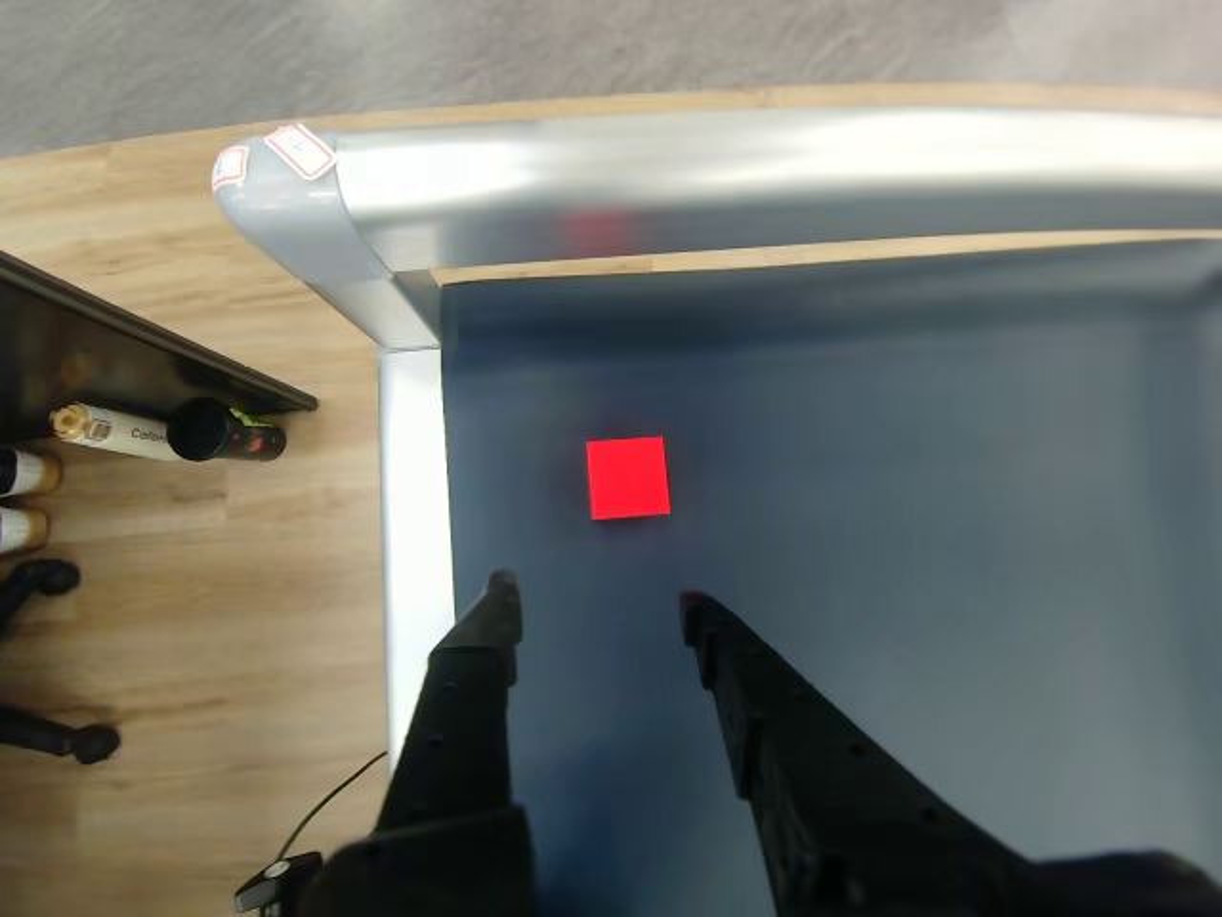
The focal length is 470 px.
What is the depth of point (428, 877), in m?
0.056
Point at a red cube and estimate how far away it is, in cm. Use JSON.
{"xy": [627, 480], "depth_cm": 18.1}
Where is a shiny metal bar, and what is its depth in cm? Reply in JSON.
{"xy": [764, 172], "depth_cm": 13.2}
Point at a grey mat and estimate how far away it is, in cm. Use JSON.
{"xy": [915, 495], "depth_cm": 21.6}
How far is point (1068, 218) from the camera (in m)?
0.157
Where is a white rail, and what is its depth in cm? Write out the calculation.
Pixel: (409, 480)
Opposite edges: (384, 560), (451, 558)
Apparent size = sqrt((451 - 384)**2 + (560 - 558)**2) = 67 px
Actual size ~ 3.0 cm
Distance = focal length * actual size / apparent size = 470 * 3.0 / 67 = 21.0 cm
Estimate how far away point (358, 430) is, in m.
0.946
